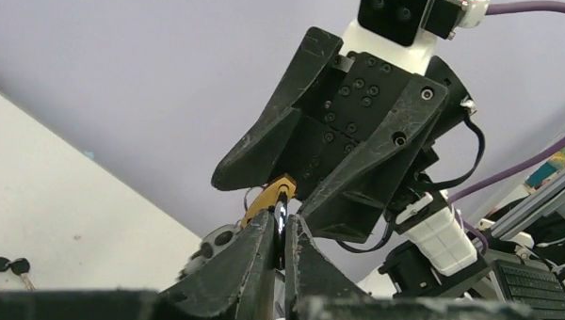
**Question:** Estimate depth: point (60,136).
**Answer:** About 90.6 cm from the camera.

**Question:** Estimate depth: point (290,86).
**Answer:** About 23.5 cm from the camera.

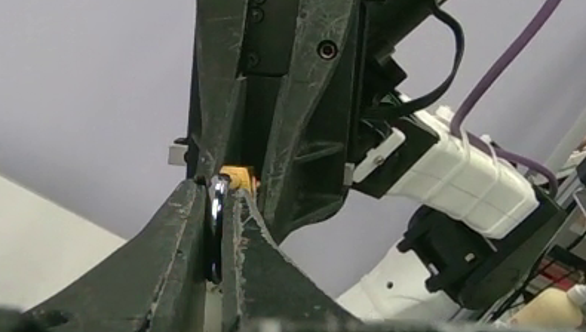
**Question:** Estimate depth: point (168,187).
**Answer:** About 92.1 cm from the camera.

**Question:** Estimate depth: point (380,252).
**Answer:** About 92.0 cm from the camera.

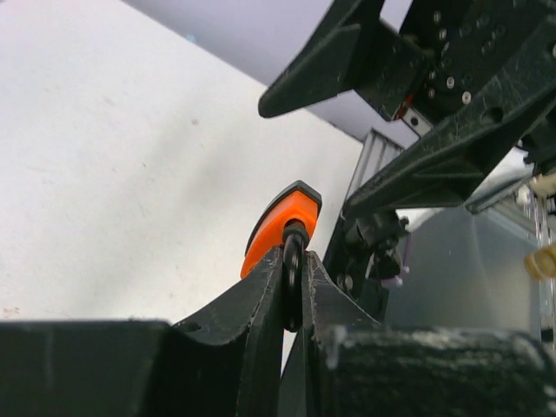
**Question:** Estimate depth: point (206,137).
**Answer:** About 69.5 cm from the camera.

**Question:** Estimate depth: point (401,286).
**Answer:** About 68.7 cm from the camera.

